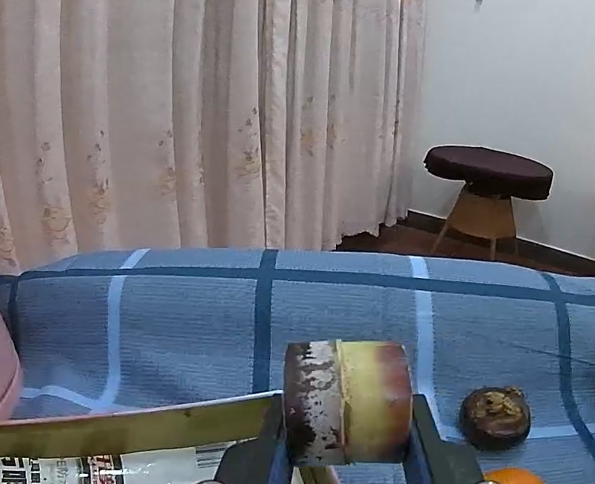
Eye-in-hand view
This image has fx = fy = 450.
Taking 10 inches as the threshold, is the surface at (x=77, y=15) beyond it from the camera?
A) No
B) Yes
B) Yes
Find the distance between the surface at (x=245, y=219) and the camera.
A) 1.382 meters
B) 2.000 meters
A) 1.382 meters
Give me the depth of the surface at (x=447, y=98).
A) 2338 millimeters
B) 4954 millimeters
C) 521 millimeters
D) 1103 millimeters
A) 2338 millimeters
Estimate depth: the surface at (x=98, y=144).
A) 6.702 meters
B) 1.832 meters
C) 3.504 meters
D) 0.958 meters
D) 0.958 meters
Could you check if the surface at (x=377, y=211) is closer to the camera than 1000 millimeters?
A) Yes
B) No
B) No
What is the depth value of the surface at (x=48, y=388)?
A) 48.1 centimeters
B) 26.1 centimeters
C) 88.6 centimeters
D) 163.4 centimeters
B) 26.1 centimeters
